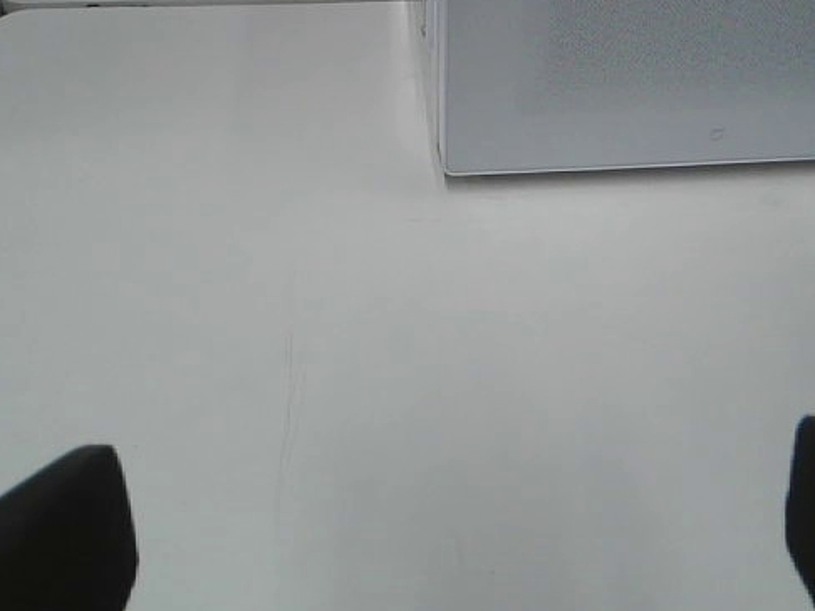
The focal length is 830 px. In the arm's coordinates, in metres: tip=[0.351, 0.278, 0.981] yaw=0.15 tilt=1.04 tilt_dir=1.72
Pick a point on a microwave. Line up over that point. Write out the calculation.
Microwave: at (720, 37)
Where the gripper would land: below the image
Gap right in the image ~ 0.155 m
Gap up in the image ~ 0.365 m
Image right, in the arm's axes = (cos(yaw), sin(yaw)) = (cos(0.15), sin(0.15)) = (0.989, 0.149)
Image up, in the arm's axes = (-sin(yaw), cos(yaw)) = (-0.149, 0.989)
Move = gap right * image right + gap up * image up = 0.155 * (0.989, 0.149) + 0.365 * (-0.149, 0.989) = (0.099, 0.384) m
Target = tip + move = (0.351, 0.278) + (0.099, 0.384) = (0.450, 0.662) m
Distance to move = sqrt(0.099**2 + 0.384**2) = 0.397 m
Already lined up (within 0.02 m)? 0.397 >= 0.02, so no
